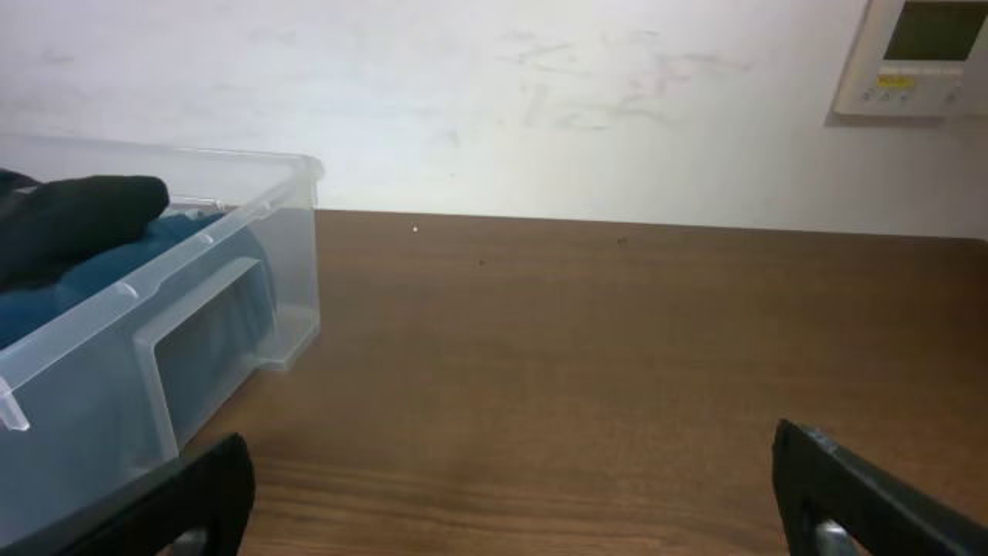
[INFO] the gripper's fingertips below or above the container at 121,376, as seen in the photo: below
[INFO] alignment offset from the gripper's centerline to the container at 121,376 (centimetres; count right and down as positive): [-16.8, 6.4]
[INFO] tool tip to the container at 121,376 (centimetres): 21.2
